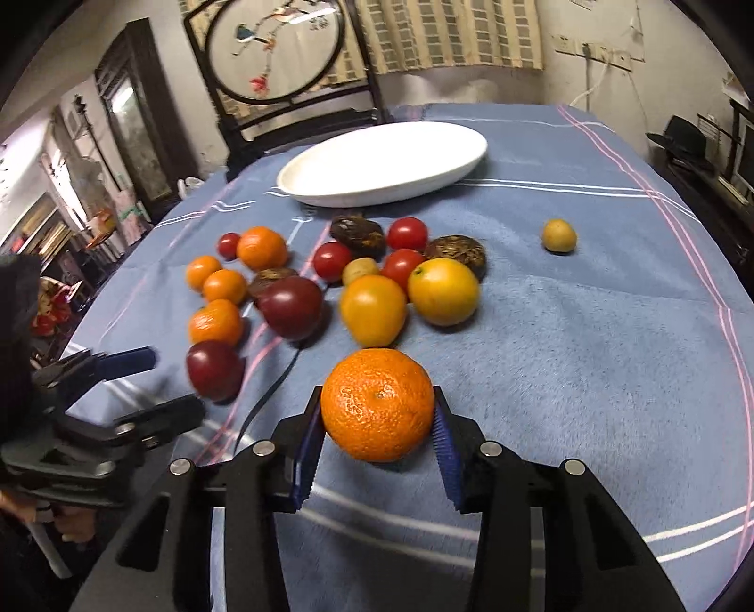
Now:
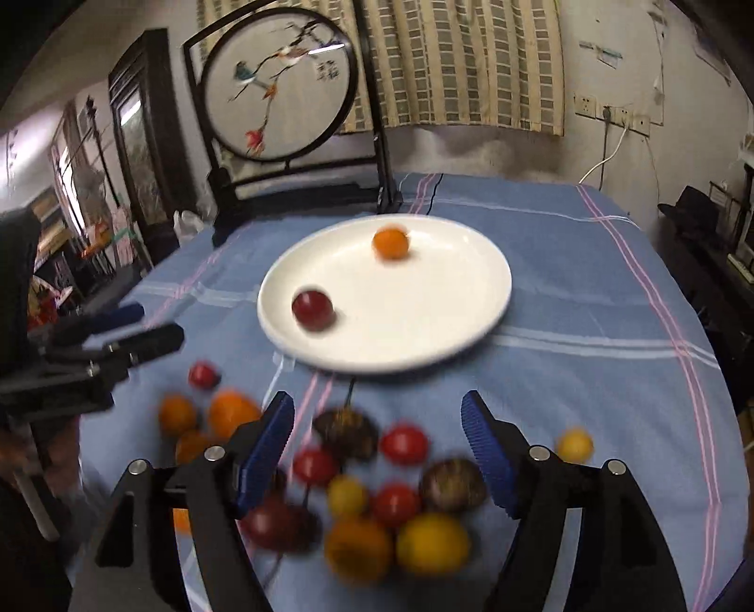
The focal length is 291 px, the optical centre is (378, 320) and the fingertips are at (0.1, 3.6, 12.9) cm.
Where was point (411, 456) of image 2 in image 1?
[414, 237]
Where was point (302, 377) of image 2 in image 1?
[321, 222]
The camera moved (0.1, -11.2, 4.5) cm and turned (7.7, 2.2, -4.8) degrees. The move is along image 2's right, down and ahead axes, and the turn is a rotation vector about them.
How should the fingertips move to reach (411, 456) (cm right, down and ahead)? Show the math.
Same point in image 1: (414, 237)
Lens distortion: too large to triangulate
Depth ≈ 16.0 cm
Right of the camera ≈ 2.0 cm
Down from the camera ≈ 8.2 cm
From the fingertips = (right, down, depth) - fingertips = (2.0, 8.2, 16.0) - (0.1, 3.6, 12.9) = (1.9, 4.6, 3.1) cm
Between the fingers? no
